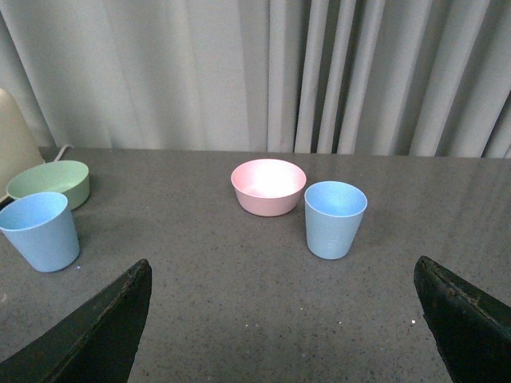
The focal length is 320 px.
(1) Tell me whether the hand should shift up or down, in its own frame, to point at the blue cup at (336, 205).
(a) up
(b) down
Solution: (b)
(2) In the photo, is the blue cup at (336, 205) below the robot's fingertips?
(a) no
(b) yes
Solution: (a)
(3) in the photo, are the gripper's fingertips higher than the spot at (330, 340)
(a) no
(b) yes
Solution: (b)
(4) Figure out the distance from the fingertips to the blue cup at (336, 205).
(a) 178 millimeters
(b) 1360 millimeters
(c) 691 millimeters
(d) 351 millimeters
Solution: (d)
